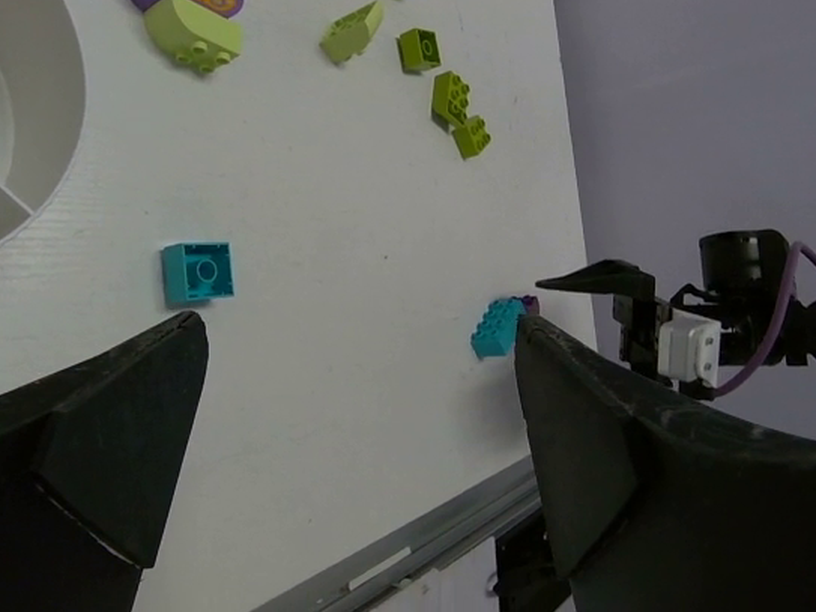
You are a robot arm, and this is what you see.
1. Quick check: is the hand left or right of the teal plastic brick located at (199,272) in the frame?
Right
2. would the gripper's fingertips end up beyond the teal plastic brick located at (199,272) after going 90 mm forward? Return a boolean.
False
